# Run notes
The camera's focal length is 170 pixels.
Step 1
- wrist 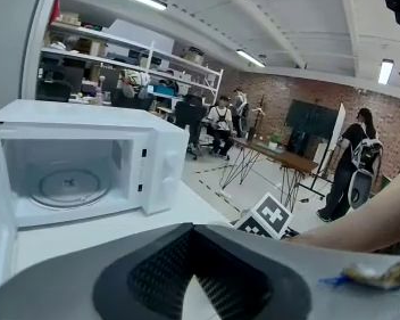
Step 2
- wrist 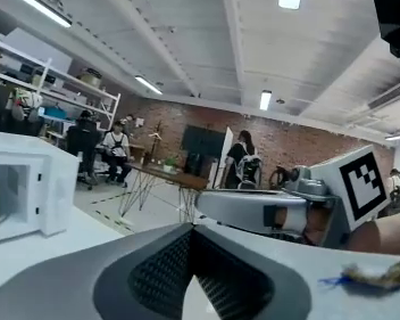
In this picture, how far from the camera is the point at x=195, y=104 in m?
4.98
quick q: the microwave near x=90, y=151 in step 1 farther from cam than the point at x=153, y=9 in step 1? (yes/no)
No.
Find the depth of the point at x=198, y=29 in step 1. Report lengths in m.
3.32
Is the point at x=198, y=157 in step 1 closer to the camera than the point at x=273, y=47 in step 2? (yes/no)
No.
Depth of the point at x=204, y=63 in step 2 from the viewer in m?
3.28
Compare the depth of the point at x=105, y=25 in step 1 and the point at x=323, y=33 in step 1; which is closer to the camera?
point at x=323, y=33 in step 1
